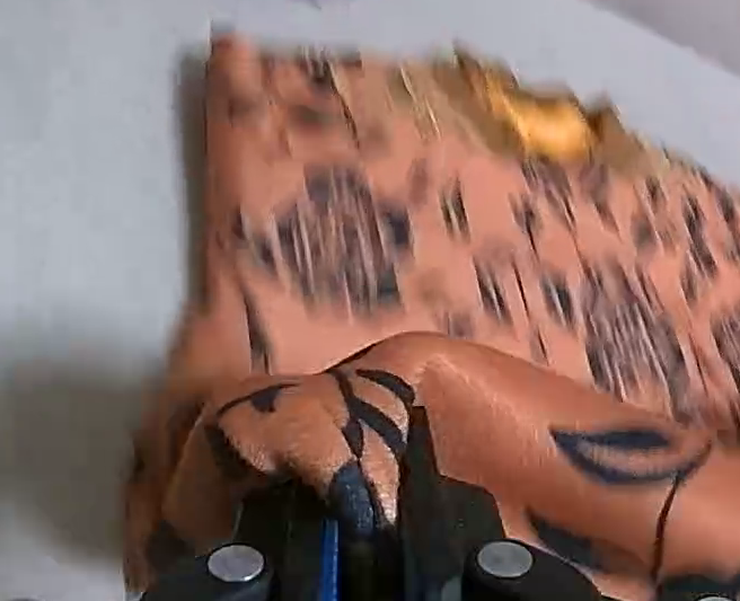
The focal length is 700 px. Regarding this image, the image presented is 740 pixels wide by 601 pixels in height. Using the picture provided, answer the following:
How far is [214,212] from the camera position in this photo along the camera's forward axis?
0.290m

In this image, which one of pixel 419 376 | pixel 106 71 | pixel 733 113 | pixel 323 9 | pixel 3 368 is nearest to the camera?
pixel 419 376

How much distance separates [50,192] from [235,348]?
0.116m

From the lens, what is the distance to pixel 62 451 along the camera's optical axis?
235mm

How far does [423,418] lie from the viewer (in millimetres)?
116

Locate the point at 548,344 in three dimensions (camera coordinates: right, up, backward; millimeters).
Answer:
(89, -22, -335)

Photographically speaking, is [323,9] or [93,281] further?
[323,9]

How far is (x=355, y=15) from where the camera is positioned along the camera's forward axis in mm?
436

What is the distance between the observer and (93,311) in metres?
0.268

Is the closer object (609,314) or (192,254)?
(192,254)

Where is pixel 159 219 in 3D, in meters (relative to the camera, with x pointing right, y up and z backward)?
(-0.095, 0.036, -0.301)

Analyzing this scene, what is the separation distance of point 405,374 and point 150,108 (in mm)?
260

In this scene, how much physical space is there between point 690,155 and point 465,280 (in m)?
0.320

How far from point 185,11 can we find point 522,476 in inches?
13.71

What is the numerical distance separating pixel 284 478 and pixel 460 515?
0.026m

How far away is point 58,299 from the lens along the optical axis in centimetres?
26.4

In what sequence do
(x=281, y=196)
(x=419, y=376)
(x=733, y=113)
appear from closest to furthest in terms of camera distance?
1. (x=419, y=376)
2. (x=281, y=196)
3. (x=733, y=113)

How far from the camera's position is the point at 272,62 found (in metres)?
0.339

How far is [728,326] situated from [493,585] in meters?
0.395

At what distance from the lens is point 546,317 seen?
342mm

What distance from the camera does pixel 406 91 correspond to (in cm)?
38.7

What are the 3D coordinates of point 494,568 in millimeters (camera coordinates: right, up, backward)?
(15, -32, -78)

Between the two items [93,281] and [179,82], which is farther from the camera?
[179,82]
